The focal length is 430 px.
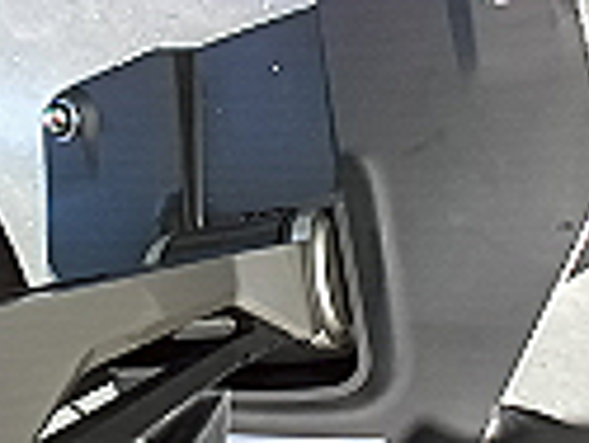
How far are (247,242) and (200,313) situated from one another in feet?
0.40

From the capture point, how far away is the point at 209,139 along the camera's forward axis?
52.1 cm

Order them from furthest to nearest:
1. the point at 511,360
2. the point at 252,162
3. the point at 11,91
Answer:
the point at 11,91 → the point at 252,162 → the point at 511,360

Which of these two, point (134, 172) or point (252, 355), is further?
point (134, 172)

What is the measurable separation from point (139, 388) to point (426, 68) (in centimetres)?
35.2

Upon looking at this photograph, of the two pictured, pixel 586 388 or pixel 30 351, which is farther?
pixel 586 388

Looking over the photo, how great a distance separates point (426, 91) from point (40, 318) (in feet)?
1.16

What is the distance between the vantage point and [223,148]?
1.672ft

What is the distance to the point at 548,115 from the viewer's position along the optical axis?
0.36 m

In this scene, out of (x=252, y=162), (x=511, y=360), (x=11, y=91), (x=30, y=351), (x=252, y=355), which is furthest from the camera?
(x=11, y=91)

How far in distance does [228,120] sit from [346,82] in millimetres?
159

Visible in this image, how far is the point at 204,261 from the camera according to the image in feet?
0.80

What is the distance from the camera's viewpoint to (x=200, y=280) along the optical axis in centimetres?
23.1

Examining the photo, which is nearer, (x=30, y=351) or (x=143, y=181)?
(x=30, y=351)

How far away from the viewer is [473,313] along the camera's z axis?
36.1 centimetres

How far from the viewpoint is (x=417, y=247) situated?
37.7 cm

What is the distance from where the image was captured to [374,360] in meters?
0.38

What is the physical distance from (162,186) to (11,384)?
39.9 cm

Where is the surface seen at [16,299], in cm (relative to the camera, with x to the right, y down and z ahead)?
(-10.1, 2.8, 15.8)

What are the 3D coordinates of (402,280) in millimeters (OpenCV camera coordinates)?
(96, 53, 378)

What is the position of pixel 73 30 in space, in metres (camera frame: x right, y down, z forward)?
(-0.454, -0.392, 0.887)

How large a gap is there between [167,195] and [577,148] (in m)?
0.43

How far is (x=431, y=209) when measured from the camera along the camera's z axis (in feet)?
1.24
